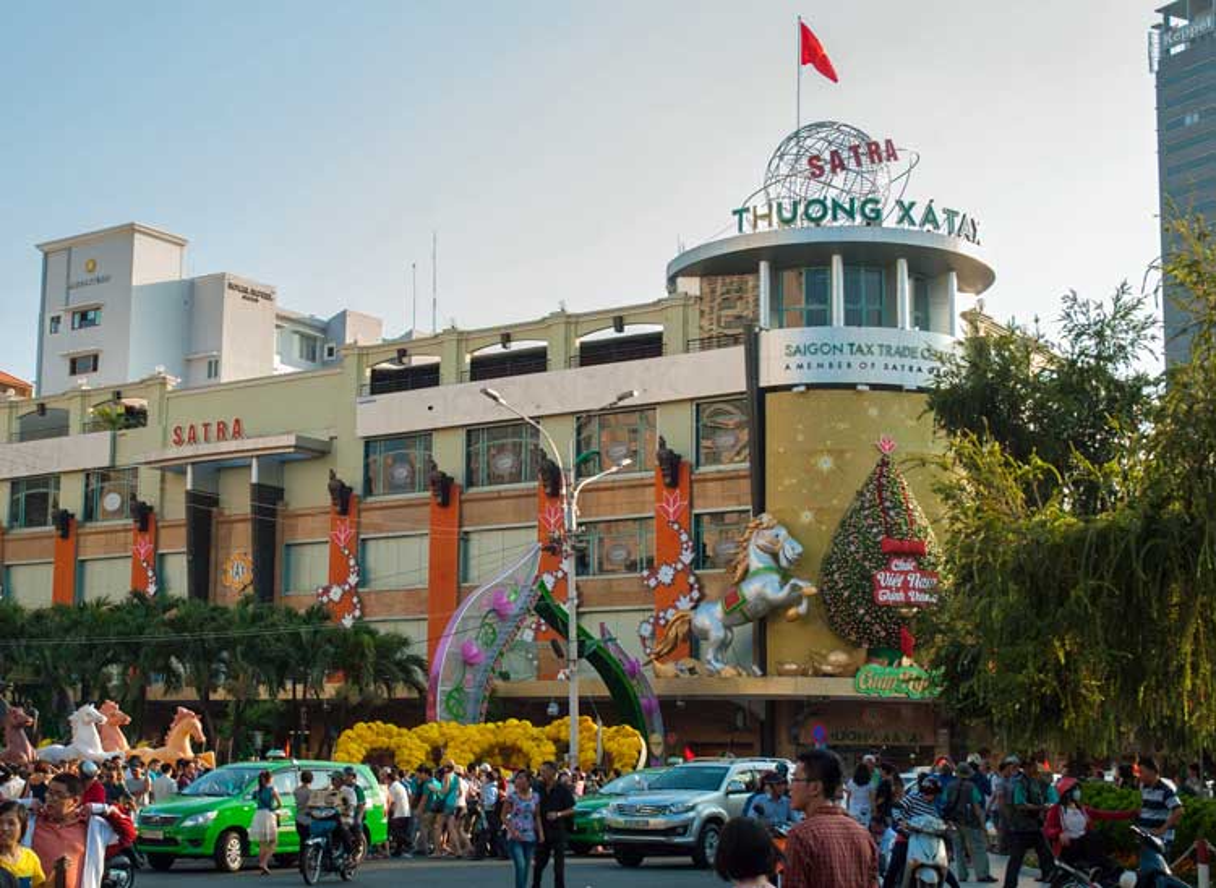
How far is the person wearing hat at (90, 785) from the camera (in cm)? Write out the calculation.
Edges: (89, 760), (95, 804)
Actual size ~ 35.5 cm
Size in pixels = sqrt((95 - 89)**2 + (804 - 760)**2) = 44 px
Focal length ~ 1730 px
Distance = focal length * actual size / size in pixels = 1730 * 35.5 / 44 = 1395.8 cm
